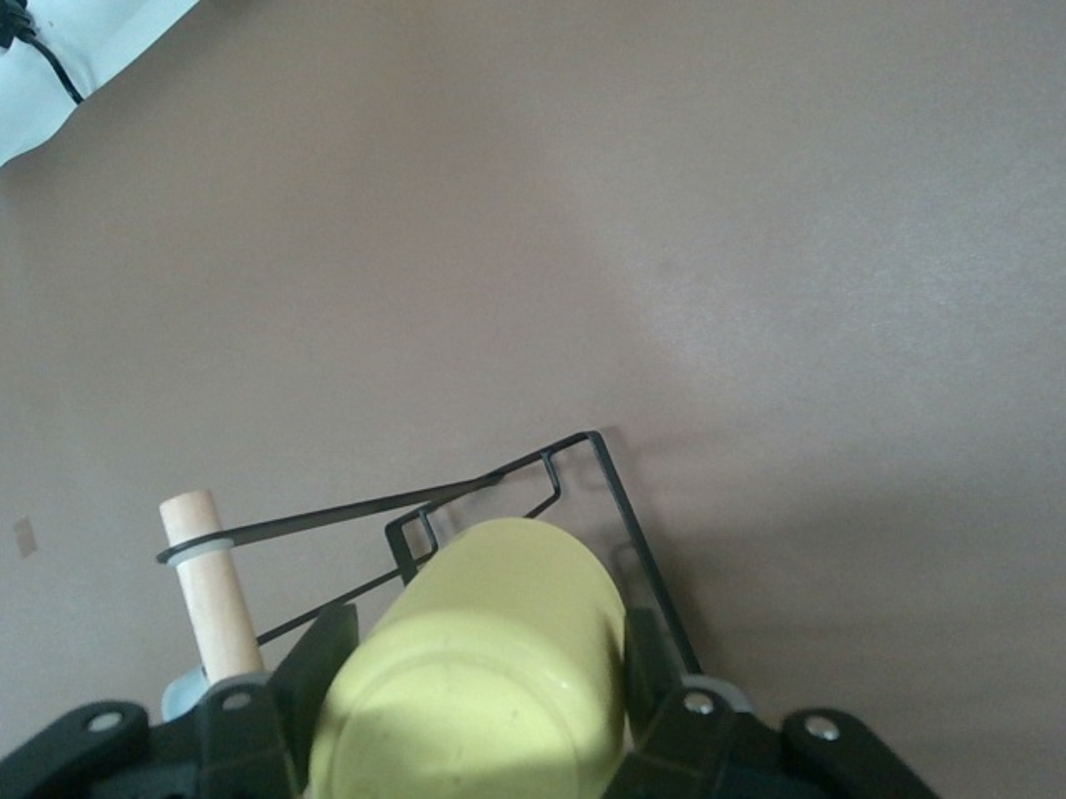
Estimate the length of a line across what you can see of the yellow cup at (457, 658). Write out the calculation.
Physical size ≈ 5.7 cm
Edge pixels: (348, 658), (623, 658)
Size in the image = 623 - 348 = 275 px
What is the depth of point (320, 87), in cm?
38.1
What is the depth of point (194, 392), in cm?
42.9
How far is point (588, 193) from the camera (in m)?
0.311
